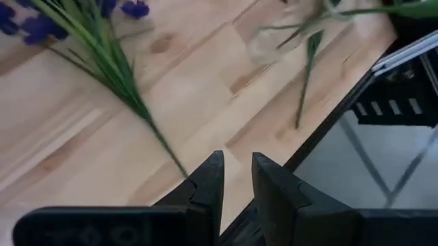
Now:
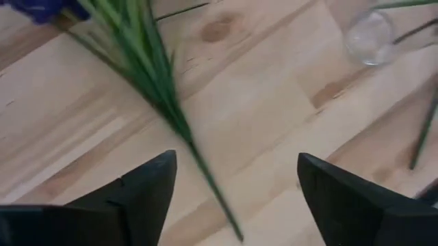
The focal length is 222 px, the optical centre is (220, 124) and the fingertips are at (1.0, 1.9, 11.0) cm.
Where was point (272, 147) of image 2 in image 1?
[206, 122]
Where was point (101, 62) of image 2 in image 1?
[79, 70]
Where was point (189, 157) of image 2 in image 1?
[151, 133]
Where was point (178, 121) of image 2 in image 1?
[141, 108]
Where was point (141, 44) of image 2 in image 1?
[111, 57]
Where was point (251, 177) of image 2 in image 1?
[195, 143]
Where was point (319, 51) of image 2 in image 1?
[231, 57]
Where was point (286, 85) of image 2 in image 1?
[212, 80]
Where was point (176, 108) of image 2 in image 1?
[139, 99]
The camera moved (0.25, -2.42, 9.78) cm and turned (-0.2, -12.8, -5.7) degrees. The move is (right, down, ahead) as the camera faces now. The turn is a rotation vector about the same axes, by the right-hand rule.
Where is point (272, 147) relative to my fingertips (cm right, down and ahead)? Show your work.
Match in image 1: (206, 122)
Lens distortion: small
Without the rotation = (206, 122) rotated by (0.2, 12.8, 5.7) degrees = (256, 122)
Disparity in y = 122 − 147 = -25 px
Pixels from centre = 122 − 124 = -2 px
Depth = (focal length × move down − pixels from centre × move ahead) / disparity = (222 × (-2.42) − (-2) × 9.78) / (-25) = (-537.24 − (-19.56)) / (-25) = -517.68 / (-25) = 20.7 cm
Right of the camera = (x − centre x) × depth / focal length = (272 − 220) × 20.7 / 222 = 4.8 cm
Down from the camera = (y − centre y) × depth / focal length = (147 − 124) × 20.7 / 222 = 2.1 cm
From the fingertips = (right, down, depth) − fingertips = (4.8, 2.1, 20.7) − (1.0, 1.9, 11.0) = (3.8, 0.2, 9.7) cm
Between the fingers? no
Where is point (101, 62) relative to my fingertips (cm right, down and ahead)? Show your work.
Match in image 1: (79, 70)
Lens distortion: small
Without the rotation = (79, 70) rotated by (0.2, 12.8, 5.7) degrees = (146, 65)
Disparity in x = 146 − 101 = 45 px
Pixels from centre = 146 − 220 = -74 px
Depth = (focal length × move right − pixels from centre × move ahead) / disparity = (222 × 0.25 − (-74) × 9.78) / 45 = (55.5 − (-723.72)) / 45 = 779.22 / 45 = 17.3 cm
Right of the camera = (x − centre x) × depth / focal length = (101 − 220) × 17.3 / 222 = -9.3 cm
Down from the camera = (y − centre y) × depth / focal length = (62 − 124) × 17.3 / 222 = -4.8 cm
From the fingertips = (right, down, depth) − fingertips = (-9.3, -4.8, 17.3) − (1.0, 1.9, 11.0) = (-10.3, -6.7, 6.3) cm
Between the fingers? no
